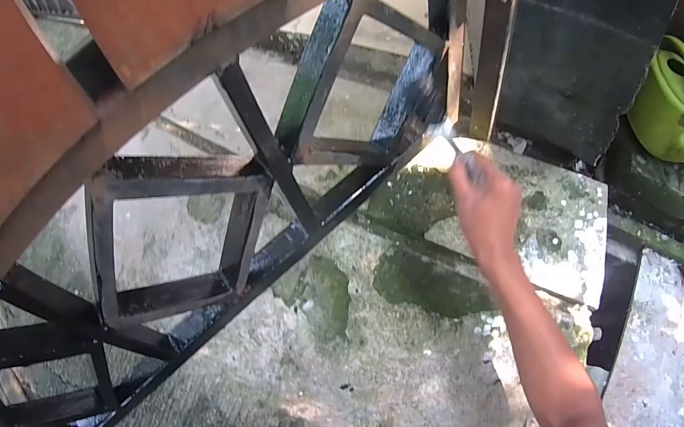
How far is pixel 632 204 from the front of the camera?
641mm

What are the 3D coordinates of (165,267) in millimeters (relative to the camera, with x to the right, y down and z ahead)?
(-392, 123, 778)

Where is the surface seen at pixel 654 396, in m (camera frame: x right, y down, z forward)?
(0.573, 0.373, 0.482)

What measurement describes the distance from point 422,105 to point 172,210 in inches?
23.82

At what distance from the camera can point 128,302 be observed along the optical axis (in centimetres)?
37.4

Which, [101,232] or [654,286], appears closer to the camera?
[101,232]

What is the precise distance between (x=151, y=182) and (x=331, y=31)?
0.204 metres

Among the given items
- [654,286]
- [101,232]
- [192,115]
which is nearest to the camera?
[101,232]

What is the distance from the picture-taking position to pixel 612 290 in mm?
852

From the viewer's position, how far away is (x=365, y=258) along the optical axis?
630 millimetres

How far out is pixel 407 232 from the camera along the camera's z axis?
63.1 cm

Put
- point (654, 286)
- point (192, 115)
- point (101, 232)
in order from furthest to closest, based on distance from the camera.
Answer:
point (192, 115) > point (654, 286) > point (101, 232)

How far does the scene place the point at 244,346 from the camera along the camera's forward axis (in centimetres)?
67.0

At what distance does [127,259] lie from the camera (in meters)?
0.832

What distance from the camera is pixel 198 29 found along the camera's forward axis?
22.0 centimetres

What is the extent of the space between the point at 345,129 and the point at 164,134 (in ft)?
1.624

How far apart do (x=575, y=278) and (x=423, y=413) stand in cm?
32.6

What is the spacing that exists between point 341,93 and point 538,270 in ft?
1.642

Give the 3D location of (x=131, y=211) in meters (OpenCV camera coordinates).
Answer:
(-0.540, 0.004, 0.871)

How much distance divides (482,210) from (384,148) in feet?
0.587

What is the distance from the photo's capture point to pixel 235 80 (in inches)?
11.07

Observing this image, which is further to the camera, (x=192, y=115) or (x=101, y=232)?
(x=192, y=115)
